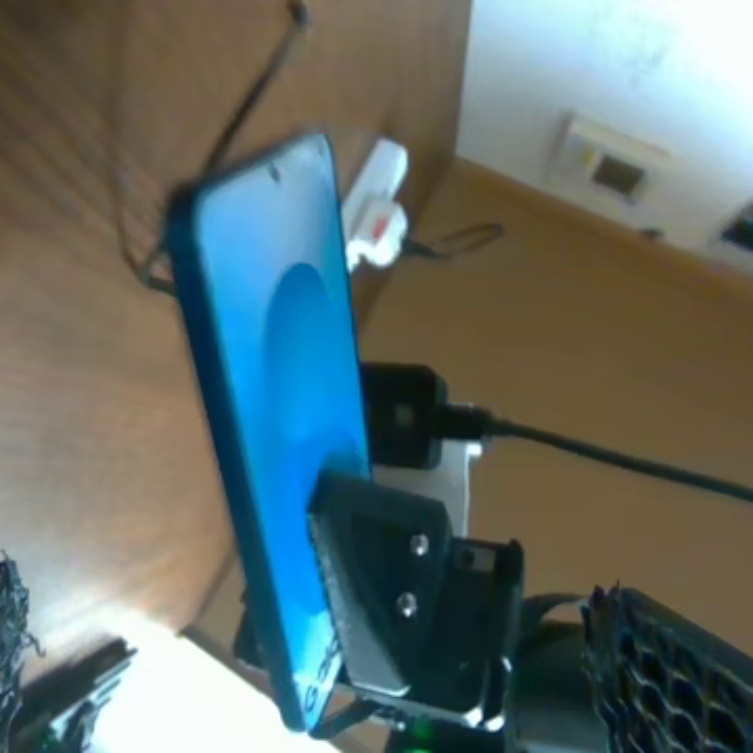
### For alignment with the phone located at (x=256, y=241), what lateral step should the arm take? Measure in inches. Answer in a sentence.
To line the gripper up with the phone located at (x=256, y=241), it needs to move 0.5 in to the left.

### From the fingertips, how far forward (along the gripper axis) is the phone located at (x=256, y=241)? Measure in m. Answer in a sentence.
The forward distance from the fingertips along the approach axis to the phone located at (x=256, y=241) is 0.071 m.

